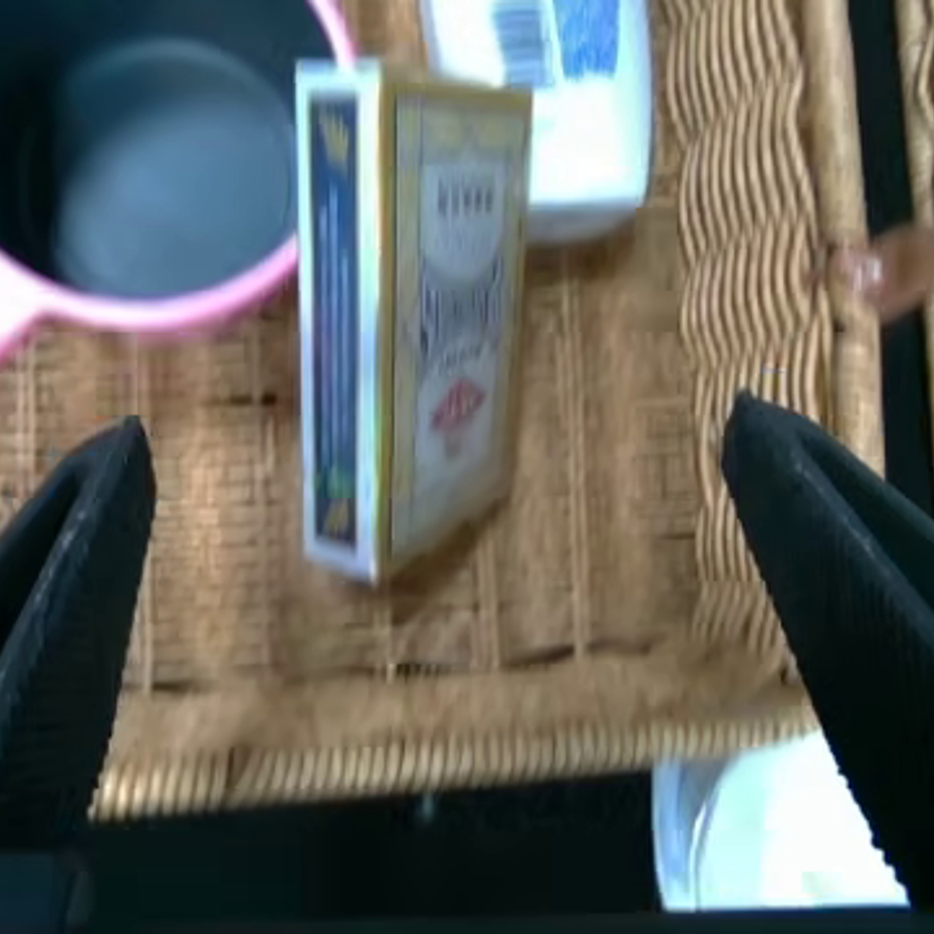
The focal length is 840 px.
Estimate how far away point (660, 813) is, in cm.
22.6
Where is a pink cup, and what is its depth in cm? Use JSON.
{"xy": [94, 112], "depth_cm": 18.9}
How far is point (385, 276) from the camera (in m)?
0.153
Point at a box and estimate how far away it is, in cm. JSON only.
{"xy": [413, 141], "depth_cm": 14.9}
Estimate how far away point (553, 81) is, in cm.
20.9
